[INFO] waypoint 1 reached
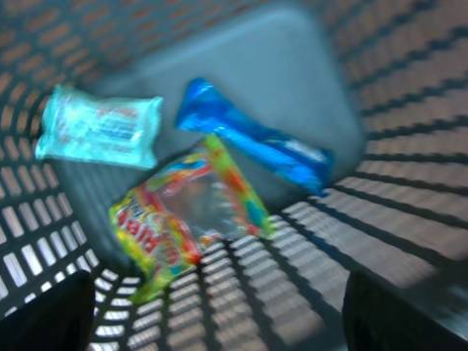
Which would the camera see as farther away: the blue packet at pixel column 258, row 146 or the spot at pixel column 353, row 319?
blue packet at pixel column 258, row 146
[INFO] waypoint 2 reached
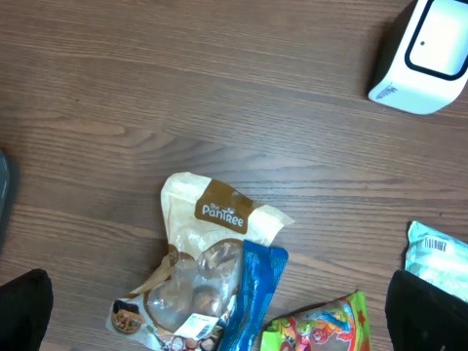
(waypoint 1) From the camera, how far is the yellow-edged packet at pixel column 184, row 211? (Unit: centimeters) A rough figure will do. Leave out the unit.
35
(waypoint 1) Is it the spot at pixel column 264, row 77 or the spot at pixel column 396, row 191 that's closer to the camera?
spot at pixel column 396, row 191
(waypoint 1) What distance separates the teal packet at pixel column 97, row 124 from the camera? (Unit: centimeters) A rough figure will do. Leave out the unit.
34
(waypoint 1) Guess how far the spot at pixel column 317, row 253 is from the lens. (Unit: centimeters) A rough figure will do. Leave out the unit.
26
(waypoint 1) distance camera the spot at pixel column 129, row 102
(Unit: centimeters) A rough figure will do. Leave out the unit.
35
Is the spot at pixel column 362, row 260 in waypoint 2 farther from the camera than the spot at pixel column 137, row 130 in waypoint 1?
Yep.
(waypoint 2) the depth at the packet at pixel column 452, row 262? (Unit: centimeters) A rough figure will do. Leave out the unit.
41
